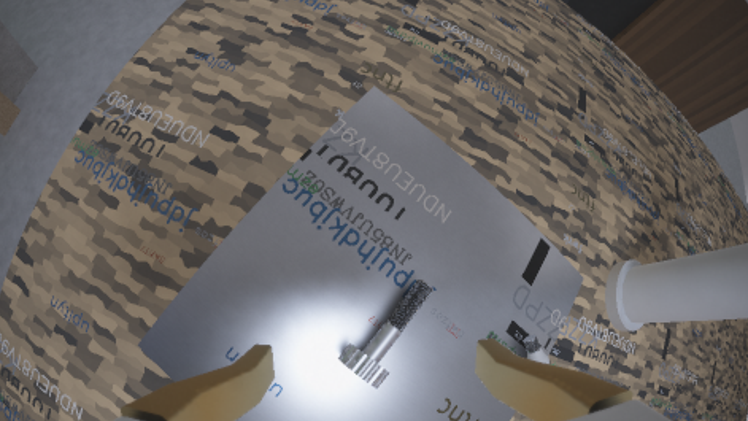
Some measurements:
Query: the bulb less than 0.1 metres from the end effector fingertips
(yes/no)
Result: no
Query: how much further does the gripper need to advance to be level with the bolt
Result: approx. 0.115 metres
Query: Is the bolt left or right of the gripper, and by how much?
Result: right 0.011 metres
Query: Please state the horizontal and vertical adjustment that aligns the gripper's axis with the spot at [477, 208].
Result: right 0.104 metres, up 0.071 metres
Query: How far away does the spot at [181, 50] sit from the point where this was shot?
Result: approx. 0.294 metres
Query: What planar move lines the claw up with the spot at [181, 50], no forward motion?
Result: left 0.194 metres, up 0.238 metres
